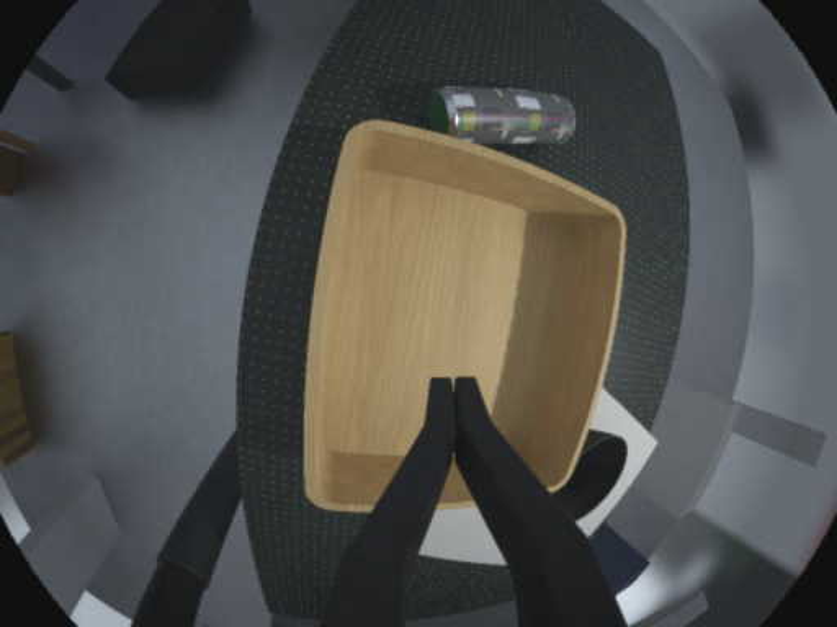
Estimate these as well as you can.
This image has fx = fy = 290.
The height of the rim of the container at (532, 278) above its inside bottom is 6.9 centimetres.
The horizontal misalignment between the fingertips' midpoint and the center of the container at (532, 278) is 5.1 centimetres.
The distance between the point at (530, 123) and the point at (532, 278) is 14.1 centimetres.
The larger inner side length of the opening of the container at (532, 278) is 24.0 centimetres.
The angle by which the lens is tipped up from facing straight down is 14°.
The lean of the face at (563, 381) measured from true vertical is 0°.
